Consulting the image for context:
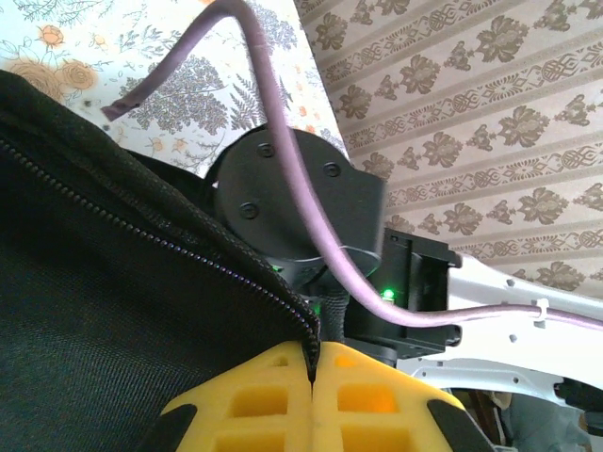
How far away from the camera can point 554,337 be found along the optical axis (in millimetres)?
216

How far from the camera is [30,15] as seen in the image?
13.30 inches

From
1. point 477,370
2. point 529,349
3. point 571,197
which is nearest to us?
point 529,349

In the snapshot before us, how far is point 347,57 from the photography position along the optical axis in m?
0.709

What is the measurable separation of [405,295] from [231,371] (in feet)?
0.507

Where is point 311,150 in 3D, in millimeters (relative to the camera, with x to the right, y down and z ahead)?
(3, -31, 148)

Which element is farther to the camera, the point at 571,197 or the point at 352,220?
the point at 571,197

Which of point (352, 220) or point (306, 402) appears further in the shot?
point (352, 220)

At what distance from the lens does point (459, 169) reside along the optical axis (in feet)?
2.203

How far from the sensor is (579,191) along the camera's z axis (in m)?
0.578

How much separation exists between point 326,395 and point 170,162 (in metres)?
0.408

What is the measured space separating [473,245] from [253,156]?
67.1 centimetres

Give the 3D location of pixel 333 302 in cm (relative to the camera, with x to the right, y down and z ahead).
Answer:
(1.4, 3.8, 18.2)

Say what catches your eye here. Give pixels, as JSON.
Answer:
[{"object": "purple cable", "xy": [284, 122]}, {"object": "small green light", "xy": [387, 295]}]

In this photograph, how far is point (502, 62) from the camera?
0.570 metres

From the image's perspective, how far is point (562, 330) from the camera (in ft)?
0.712

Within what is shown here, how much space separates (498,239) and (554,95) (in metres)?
0.259

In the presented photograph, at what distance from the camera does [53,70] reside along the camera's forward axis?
0.345 meters
